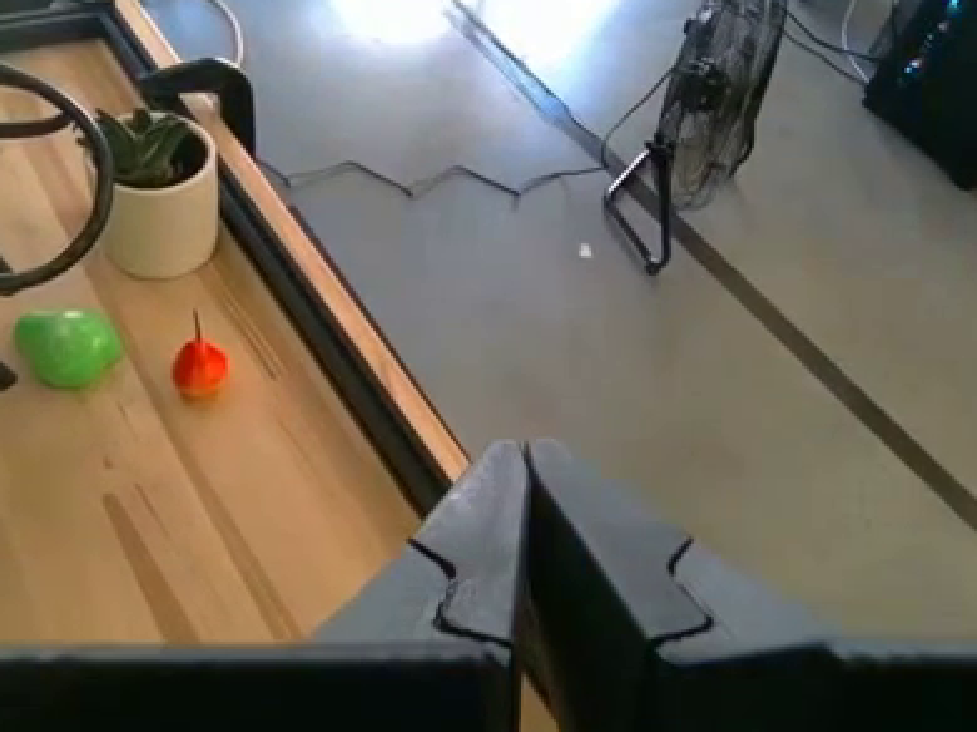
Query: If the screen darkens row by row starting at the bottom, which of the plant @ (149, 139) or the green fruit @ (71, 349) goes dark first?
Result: the green fruit
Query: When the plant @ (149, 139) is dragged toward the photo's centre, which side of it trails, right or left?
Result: left
